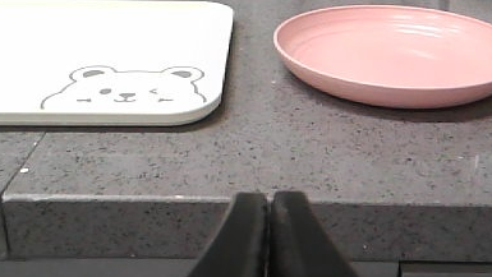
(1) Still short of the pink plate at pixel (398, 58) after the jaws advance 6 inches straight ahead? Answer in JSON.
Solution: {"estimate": true}
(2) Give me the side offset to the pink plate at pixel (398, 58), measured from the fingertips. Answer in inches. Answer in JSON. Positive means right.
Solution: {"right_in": 4.4}
